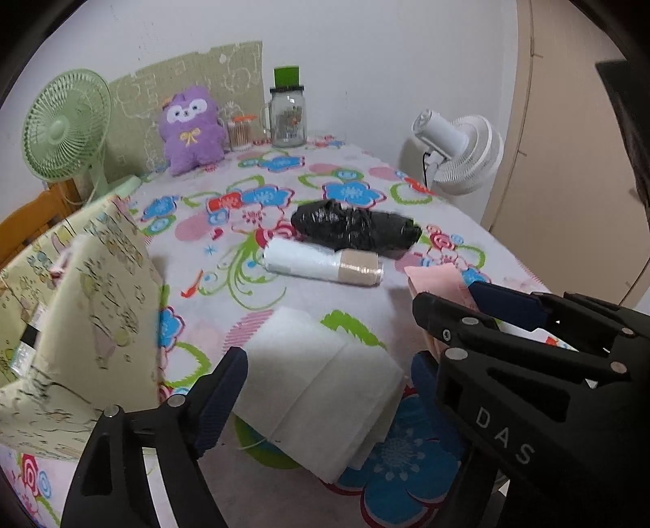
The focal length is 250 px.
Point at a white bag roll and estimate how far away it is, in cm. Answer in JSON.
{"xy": [321, 266], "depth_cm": 18.9}
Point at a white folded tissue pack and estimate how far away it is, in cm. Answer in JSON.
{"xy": [321, 390], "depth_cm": 12.0}
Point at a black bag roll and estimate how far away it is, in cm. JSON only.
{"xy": [354, 230], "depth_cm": 20.9}
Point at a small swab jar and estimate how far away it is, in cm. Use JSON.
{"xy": [242, 132], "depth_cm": 46.1}
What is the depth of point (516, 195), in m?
0.86
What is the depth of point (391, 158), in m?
0.75
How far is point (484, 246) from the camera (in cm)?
23.5
